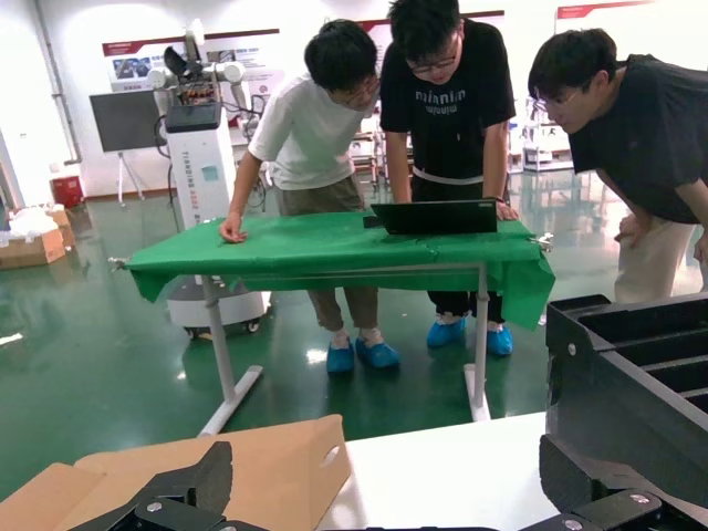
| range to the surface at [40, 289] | 3.49 meters. |
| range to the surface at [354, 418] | 1.70 meters. |
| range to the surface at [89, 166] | 6.37 meters. |
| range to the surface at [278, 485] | 0.40 meters. |
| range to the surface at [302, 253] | 1.22 meters. |
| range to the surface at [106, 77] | 5.99 meters. |
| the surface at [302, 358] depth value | 2.16 meters. |
